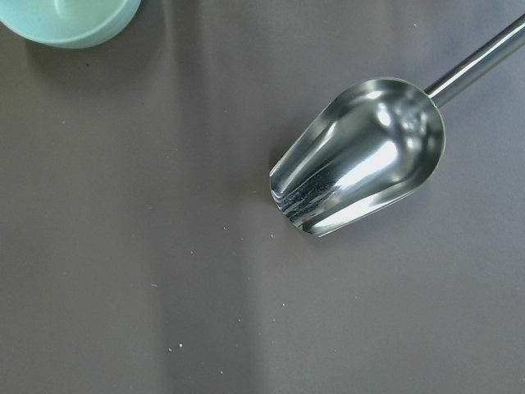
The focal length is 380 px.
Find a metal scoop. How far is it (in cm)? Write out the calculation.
Position in the image: (361, 157)
Endpoints: (385, 78), (431, 174)
Apparent size = sqrt((431 - 385)^2 + (174 - 78)^2) = 106 px
Physical size: about 8.3 cm
Distance = focal length * physical size / apparent size = 380 * 8.3 / 106 = 29.8 cm
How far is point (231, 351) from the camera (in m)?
0.35
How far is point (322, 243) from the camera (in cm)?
34.1
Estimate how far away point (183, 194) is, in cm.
35.0
